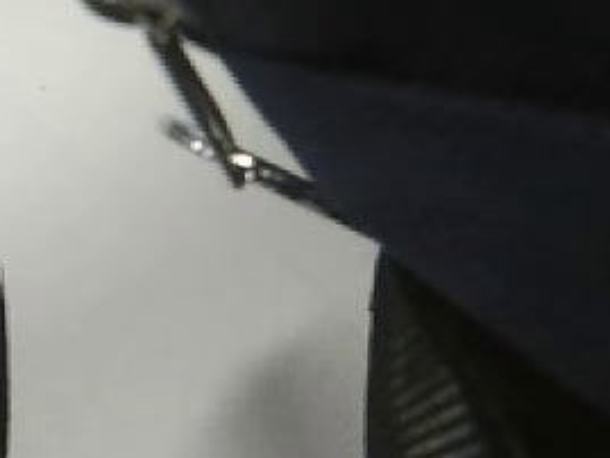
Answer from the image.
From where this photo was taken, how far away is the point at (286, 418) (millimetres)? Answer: 170 mm
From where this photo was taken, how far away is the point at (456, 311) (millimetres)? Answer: 106 mm
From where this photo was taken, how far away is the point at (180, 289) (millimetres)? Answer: 184 mm
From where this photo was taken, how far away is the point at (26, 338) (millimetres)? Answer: 187 mm
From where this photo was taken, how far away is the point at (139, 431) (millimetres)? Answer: 175 mm
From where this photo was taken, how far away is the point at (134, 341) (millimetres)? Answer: 182 mm
